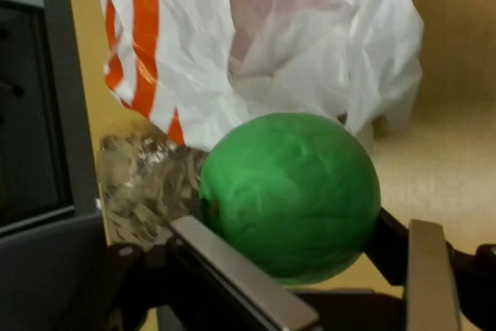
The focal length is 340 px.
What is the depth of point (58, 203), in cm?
230.4
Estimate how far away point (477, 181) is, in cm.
29.7
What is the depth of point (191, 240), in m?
0.111
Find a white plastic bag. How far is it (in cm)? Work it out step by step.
Position in the image: (217, 62)
Edges: (106, 75), (420, 75)
Apparent size = 420 - 106 = 314 px
True size ≈ 27.1 cm
Depth = focal length * true size / apparent size = 340 * 27.1 / 314 = 29.3 cm
